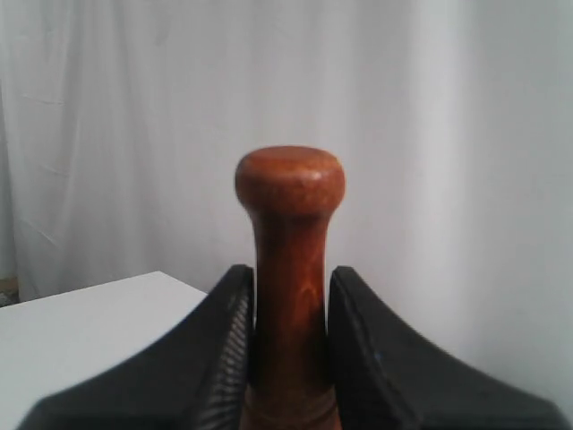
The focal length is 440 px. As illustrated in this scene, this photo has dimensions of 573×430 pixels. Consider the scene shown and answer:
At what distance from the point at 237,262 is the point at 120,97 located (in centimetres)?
42.8

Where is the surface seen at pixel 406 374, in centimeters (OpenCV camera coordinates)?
(1.8, 2.6, 6.6)

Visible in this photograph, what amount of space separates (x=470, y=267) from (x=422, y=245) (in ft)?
0.207

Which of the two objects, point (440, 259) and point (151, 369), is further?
point (440, 259)

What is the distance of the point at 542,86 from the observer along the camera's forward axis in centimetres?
45.9

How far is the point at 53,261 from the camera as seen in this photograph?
3.912 ft

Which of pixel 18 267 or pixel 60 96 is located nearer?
pixel 60 96

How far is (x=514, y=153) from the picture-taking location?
0.488 m

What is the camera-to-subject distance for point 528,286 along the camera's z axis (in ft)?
1.665

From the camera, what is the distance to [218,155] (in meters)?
0.779

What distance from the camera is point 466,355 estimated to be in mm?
569

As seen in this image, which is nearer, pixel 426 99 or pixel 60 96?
pixel 426 99

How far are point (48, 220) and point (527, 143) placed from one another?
1117mm

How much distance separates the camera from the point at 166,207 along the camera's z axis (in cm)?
89.4

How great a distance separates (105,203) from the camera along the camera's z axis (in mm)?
1018

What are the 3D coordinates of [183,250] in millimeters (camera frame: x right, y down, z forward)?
(-206, 107, 888)

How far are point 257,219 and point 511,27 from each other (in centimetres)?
47.0

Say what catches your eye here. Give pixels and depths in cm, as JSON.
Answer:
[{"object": "pestle", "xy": [288, 202], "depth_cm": 10.2}]
